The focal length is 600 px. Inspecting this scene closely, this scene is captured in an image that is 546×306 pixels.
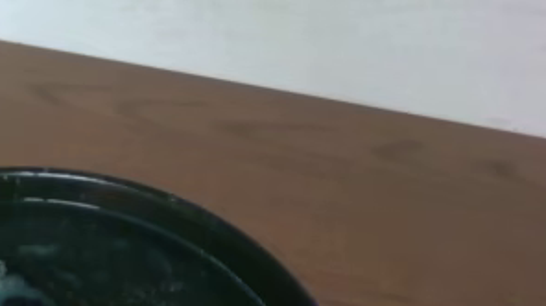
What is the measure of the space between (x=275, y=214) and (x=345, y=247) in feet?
0.178

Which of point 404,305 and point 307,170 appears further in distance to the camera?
point 307,170

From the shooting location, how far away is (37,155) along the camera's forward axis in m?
0.453

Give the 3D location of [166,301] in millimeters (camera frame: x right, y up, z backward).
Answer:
(-59, -82, -328)

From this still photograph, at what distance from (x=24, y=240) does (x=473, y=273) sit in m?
0.284

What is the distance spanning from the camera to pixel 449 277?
1.313 feet

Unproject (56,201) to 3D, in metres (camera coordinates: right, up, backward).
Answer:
(-0.145, -0.033, -0.384)

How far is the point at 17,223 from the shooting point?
36.3cm

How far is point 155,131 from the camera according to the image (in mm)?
512

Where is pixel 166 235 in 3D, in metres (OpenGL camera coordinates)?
(-0.067, -0.051, -0.371)

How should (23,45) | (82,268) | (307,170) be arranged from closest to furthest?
(82,268)
(307,170)
(23,45)

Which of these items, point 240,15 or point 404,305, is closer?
point 404,305

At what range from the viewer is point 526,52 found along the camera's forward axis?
0.568 meters

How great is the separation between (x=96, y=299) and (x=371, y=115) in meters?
0.355

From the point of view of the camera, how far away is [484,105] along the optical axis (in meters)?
0.595

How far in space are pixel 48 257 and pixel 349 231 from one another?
0.203 metres

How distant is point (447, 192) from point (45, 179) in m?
0.304

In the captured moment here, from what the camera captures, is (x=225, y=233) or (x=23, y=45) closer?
(x=225, y=233)

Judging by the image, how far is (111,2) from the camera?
0.613 metres

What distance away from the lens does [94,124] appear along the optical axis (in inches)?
20.12

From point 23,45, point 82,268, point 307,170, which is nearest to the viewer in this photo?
point 82,268

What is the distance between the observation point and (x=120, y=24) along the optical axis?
0.623 meters

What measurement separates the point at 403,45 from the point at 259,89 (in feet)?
0.467
